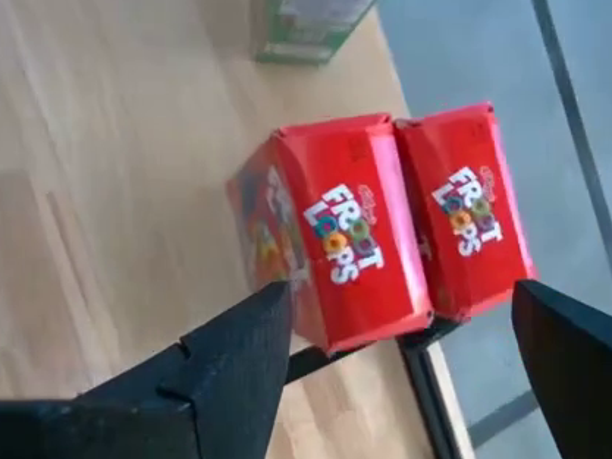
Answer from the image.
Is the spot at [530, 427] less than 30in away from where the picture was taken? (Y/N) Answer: N
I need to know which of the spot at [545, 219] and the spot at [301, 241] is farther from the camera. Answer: The spot at [545, 219]
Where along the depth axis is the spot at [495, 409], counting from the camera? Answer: About 59.6in
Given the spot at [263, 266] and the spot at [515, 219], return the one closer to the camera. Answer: The spot at [515, 219]
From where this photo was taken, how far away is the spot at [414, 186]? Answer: About 6.6in
